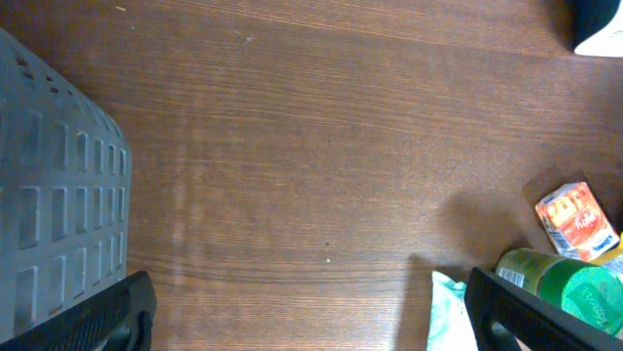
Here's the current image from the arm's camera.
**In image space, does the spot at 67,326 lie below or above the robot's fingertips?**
Below

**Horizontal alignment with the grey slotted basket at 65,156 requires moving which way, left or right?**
Left

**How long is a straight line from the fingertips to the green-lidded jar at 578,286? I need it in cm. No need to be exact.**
About 29cm

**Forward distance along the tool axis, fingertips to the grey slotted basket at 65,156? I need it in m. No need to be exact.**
About 0.10m

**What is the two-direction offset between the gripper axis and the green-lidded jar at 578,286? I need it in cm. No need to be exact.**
Right 23cm; down 13cm

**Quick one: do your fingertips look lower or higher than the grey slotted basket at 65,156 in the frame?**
Lower

